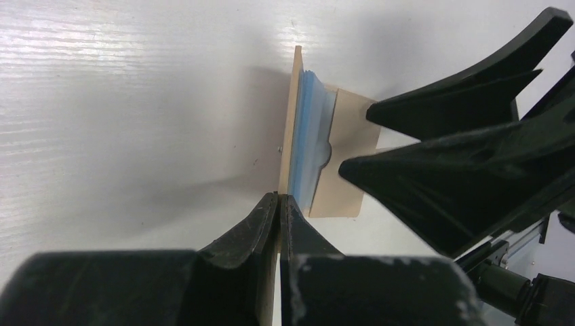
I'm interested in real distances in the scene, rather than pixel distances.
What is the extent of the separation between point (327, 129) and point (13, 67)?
0.179 m

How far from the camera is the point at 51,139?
13.9 centimetres

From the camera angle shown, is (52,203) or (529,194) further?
(52,203)

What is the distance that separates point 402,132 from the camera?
221 mm

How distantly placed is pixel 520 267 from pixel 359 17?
660 millimetres

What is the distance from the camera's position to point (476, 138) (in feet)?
0.440

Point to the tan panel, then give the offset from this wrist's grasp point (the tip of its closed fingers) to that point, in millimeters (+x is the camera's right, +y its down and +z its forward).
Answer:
[291, 121], offset (5, -39, -1)

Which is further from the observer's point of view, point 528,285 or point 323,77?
point 528,285

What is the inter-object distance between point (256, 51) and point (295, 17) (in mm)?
39

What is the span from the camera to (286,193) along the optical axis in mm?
148

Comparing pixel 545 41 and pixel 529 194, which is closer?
pixel 529 194

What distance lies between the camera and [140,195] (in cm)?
16.6

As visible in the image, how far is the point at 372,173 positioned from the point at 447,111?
3.12 inches

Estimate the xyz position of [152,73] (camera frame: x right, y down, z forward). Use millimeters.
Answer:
(-75, -50, 157)

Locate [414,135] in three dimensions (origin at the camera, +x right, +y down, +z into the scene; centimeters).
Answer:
(9.2, -2.3, 21.9)

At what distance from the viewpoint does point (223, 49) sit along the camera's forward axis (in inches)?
6.90

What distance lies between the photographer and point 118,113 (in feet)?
0.498

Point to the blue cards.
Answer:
(313, 129)

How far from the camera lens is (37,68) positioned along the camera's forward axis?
13.1cm
